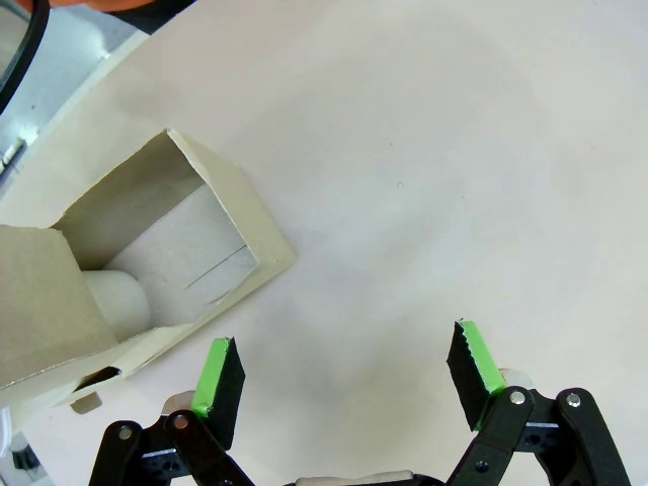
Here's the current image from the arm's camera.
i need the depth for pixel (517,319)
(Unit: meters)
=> 0.219 meters.
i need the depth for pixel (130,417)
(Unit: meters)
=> 0.252 meters.
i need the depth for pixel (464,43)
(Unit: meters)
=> 0.234 meters.
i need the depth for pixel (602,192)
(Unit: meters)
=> 0.214 meters.
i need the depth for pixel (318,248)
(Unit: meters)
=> 0.239 meters.
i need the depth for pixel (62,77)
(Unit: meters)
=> 1.346 meters.
